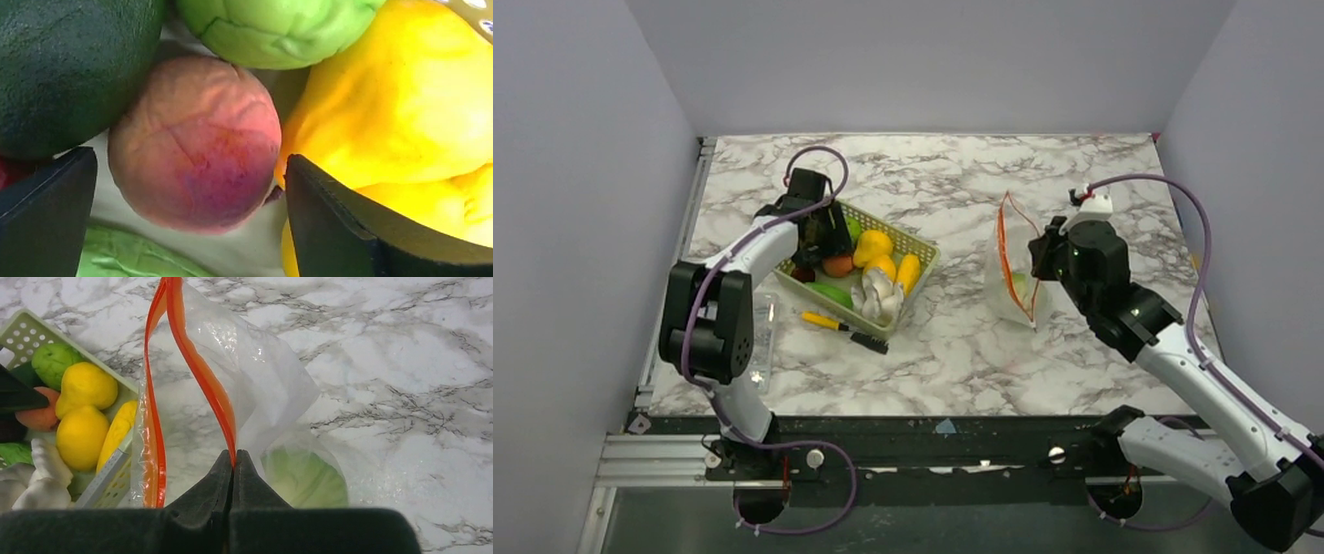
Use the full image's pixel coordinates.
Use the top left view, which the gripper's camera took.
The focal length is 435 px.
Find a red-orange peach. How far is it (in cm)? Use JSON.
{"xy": [195, 141], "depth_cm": 13.0}
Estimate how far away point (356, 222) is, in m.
0.09
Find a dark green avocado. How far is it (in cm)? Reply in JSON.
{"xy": [57, 4], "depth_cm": 11.2}
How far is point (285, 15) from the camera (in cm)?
11.3
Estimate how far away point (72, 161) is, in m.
0.13
